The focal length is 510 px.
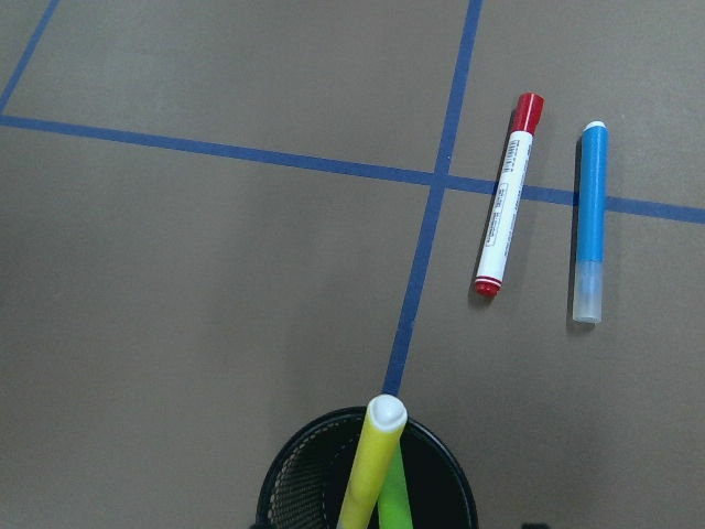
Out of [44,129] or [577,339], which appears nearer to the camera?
[577,339]

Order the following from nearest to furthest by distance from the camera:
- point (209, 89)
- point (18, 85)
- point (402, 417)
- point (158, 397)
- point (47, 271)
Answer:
point (402, 417) < point (158, 397) < point (47, 271) < point (209, 89) < point (18, 85)

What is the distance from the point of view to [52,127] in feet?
1.404

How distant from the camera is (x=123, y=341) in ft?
1.147

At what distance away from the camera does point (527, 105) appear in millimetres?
342

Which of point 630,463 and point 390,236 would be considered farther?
point 390,236

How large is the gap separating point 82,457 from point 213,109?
267 millimetres

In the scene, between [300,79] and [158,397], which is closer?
[158,397]

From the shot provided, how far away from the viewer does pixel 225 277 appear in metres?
0.353

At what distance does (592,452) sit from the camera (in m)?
0.279

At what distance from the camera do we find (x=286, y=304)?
0.338 meters

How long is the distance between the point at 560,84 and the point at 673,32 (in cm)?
8.8

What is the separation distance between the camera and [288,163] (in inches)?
14.77

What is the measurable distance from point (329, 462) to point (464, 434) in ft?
0.258

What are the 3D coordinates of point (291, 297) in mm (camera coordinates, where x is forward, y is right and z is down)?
(339, -41, 23)

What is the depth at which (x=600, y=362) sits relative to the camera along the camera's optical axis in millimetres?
293

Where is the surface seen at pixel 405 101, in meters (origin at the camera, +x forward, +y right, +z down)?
(0.375, 0.039, -0.119)

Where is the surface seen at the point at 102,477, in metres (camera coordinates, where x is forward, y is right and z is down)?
(0.321, -0.158, 0.136)

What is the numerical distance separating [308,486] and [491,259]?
0.547ft

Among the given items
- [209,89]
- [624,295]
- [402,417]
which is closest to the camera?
[402,417]

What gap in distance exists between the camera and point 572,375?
0.962ft

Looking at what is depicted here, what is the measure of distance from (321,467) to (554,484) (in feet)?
0.419

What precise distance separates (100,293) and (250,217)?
4.77 inches
